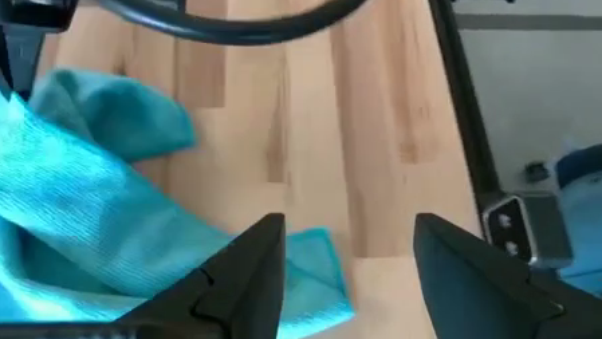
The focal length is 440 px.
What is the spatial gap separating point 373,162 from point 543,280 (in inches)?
10.16

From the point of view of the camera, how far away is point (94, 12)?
0.368 meters

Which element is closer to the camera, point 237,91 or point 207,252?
point 207,252

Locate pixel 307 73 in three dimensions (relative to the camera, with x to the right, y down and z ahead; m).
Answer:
(0.006, -0.079, 0.355)

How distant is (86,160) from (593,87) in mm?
1693

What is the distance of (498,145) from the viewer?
1.355 m

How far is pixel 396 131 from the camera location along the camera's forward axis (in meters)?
0.337

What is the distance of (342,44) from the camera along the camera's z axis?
1.207 ft

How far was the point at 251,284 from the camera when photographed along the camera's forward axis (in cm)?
7.0

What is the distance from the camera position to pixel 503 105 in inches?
55.83

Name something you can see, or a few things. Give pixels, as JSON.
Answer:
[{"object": "black cable", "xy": [271, 32]}]

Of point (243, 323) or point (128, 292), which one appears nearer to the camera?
point (243, 323)

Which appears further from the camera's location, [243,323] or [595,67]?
[595,67]

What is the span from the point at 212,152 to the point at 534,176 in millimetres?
1242

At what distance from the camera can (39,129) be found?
0.259m

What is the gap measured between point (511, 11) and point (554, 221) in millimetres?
1614

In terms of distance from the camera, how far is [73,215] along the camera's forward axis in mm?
263

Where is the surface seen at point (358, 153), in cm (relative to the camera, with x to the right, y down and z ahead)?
(4.4, -1.2, 32.9)
